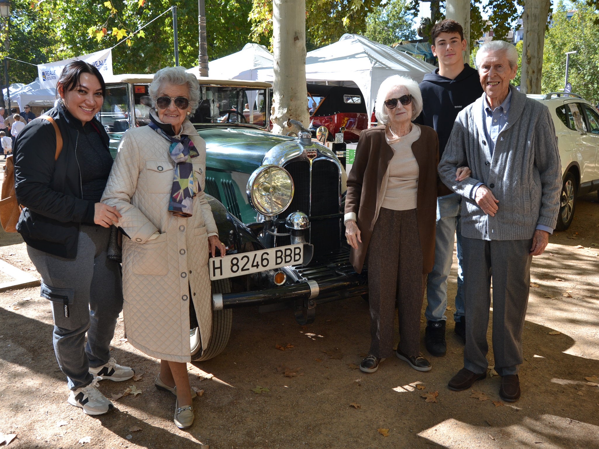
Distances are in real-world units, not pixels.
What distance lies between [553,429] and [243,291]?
1910mm

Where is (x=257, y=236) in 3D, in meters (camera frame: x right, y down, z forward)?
(-0.30, 0.09, 3.64)

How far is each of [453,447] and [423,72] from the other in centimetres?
1168

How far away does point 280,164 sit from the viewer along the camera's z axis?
3.56 metres

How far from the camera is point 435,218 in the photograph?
3.21 m

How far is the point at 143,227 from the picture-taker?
246 cm

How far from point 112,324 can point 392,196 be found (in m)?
1.85

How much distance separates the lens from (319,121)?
1421 cm

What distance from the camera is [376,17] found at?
175 ft

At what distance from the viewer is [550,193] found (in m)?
2.81

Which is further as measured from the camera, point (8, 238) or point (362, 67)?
point (362, 67)

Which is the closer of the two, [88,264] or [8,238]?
[88,264]

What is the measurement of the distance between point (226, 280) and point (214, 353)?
53 cm

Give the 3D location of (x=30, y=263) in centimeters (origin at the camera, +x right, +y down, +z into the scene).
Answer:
(-294, 43, 559)

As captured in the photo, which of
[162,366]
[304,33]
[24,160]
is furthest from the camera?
[304,33]

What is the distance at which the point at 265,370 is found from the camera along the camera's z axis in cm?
340

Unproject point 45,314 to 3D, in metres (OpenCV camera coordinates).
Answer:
(-2.10, 0.75, 4.23)

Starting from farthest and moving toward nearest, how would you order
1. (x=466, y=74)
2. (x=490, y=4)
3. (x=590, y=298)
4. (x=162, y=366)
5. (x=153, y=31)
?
1. (x=153, y=31)
2. (x=490, y=4)
3. (x=590, y=298)
4. (x=466, y=74)
5. (x=162, y=366)

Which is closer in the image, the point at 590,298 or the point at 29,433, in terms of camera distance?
the point at 29,433

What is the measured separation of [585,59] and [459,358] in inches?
1661

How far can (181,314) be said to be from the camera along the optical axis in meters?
2.63

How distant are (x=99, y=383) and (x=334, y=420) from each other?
1.49 m

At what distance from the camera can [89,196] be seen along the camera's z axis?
8.54 ft
